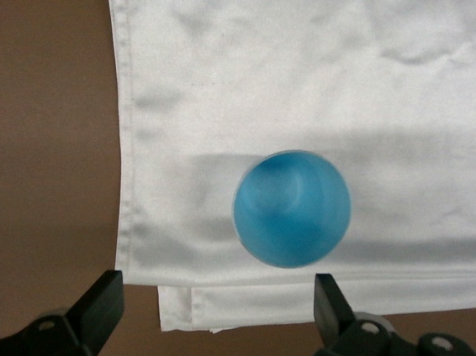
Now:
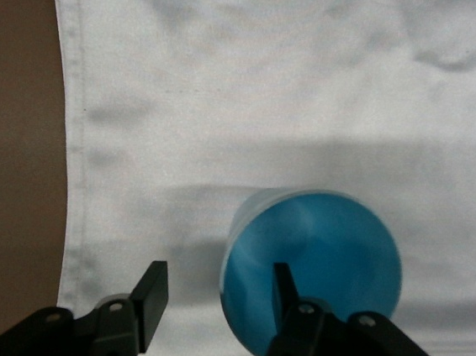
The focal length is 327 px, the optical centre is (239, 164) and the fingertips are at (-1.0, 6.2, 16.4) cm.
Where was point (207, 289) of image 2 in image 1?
[223, 230]
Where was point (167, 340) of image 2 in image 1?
[195, 266]
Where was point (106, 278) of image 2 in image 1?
[150, 221]
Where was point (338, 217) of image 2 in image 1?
[317, 175]
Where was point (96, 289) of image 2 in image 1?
[143, 229]
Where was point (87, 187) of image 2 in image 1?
[134, 156]
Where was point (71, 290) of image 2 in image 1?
[126, 228]
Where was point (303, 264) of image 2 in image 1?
[292, 210]
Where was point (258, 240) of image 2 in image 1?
[260, 195]
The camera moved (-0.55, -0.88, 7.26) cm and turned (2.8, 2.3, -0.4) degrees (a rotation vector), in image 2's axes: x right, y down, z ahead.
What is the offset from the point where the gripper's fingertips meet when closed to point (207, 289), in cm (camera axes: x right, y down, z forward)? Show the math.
Same point in image 1: (223, 230)
Lens distortion: small
With the camera's turn undone = (223, 230) rotated by (-2.8, -2.3, 0.4) degrees = (209, 247)
Shift in y = 247 - 289 = -42 px
Pixels from centre = 247 - 164 = 83 px
Depth = (focal length * move down - pixels from centre * move ahead) / shift = (327 * (-0.88) - 83 * 7.26) / (-42) = (-287.76 - 602.58) / (-42) = -890.34 / (-42) = 21.2 cm
Right of the camera = (x - centre x) * depth / focal length = (207 - 239) * 21.2 / 327 = -2.1 cm
Down from the camera = (y - centre y) * depth / focal length = (289 - 164) * 21.2 / 327 = 8.1 cm
Offset = (right, down, depth) - fingertips = (-2.1, 8.1, 21.2) - (-1.0, 6.2, 16.4) = (-1.1, 1.9, 4.8) cm
Between the fingers? no
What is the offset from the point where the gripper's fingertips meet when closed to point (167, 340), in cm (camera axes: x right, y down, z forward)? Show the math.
Same point in image 1: (195, 266)
Lens distortion: small
With the camera's turn undone = (195, 266) rotated by (-2.8, -2.3, 0.4) degrees = (180, 284)
Shift in y = 284 - 340 = -56 px
Pixels from centre = 284 - 164 = 120 px
Depth = (focal length * move down - pixels from centre * move ahead) / shift = (327 * (-0.88) - 120 * 7.26) / (-56) = (-287.76 - 871.2) / (-56) = -1158.96 / (-56) = 20.7 cm
Right of the camera ~ -4.6 cm
Down from the camera ~ 11.3 cm
Offset = (right, down, depth) - fingertips = (-4.6, 11.3, 20.7) - (-1.0, 6.2, 16.4) = (-3.6, 5.1, 4.3) cm
Between the fingers? no
